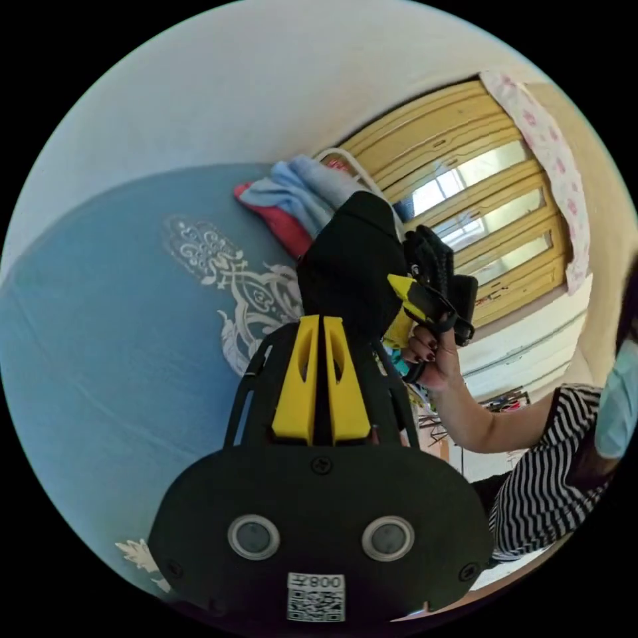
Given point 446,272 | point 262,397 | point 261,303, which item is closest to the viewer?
point 262,397

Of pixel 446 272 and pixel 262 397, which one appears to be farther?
pixel 446 272

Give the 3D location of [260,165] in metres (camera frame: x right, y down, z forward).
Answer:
(-0.204, -0.525, 0.457)

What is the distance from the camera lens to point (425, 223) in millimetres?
1046

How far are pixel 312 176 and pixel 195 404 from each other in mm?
449

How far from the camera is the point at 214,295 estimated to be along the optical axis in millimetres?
244

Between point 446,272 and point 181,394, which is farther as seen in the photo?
point 446,272

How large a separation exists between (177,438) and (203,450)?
1.30 inches

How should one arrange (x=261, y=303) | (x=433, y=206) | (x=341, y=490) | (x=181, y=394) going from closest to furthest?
(x=341, y=490) < (x=181, y=394) < (x=261, y=303) < (x=433, y=206)

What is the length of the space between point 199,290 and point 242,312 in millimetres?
75

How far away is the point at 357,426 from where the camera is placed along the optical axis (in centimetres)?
6.2

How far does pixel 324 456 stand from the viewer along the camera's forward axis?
0.161 feet

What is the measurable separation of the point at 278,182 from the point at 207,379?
0.394 metres

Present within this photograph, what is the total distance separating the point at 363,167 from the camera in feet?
2.917

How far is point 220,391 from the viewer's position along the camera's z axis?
0.208 m

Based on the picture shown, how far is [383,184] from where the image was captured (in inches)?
36.45

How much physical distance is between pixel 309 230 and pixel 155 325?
32.5cm

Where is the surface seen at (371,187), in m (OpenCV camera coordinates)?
(0.293, -0.816, 0.898)

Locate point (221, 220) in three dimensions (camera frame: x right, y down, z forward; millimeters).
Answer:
(-191, -198, 291)

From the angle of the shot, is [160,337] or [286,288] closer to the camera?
[160,337]

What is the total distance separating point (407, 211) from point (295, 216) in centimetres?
108.0

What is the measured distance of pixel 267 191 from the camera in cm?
32.2

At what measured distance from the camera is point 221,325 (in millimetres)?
240
